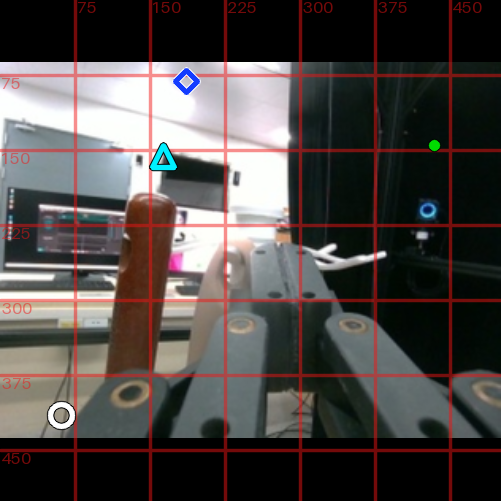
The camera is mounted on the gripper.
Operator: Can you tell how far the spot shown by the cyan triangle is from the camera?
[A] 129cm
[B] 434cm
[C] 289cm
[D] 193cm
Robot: [B] 434cm
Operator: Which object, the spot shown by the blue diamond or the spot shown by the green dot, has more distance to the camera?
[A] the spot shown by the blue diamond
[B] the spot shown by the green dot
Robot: [A] the spot shown by the blue diamond
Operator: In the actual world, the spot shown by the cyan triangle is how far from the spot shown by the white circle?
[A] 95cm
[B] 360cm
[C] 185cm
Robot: [B] 360cm
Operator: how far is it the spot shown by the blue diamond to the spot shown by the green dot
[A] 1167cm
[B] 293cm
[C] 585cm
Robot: [B] 293cm
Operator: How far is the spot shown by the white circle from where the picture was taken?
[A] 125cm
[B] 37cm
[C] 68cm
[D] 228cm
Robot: [A] 125cm
